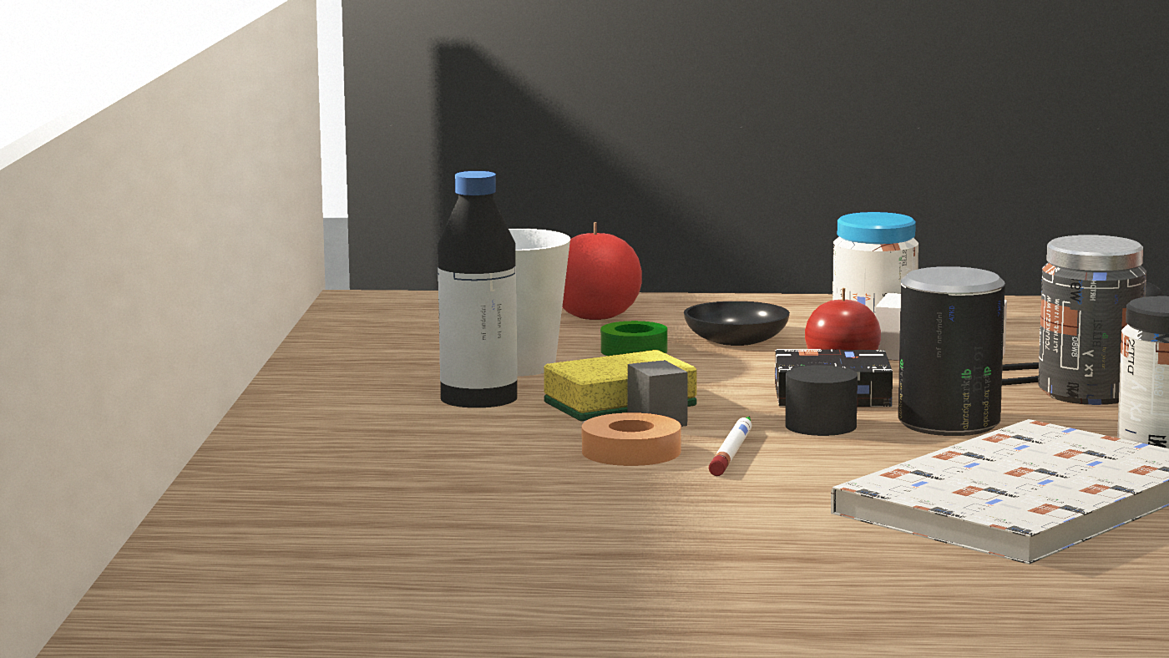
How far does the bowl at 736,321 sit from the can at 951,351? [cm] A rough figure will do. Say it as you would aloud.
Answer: thirty-six centimetres
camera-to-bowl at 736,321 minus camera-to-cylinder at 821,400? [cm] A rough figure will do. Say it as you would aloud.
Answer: thirty-two centimetres
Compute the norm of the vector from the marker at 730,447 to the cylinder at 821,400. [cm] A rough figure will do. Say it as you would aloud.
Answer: ten centimetres
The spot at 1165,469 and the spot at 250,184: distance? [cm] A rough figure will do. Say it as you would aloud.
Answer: seventy-four centimetres
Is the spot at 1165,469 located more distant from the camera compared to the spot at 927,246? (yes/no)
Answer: no
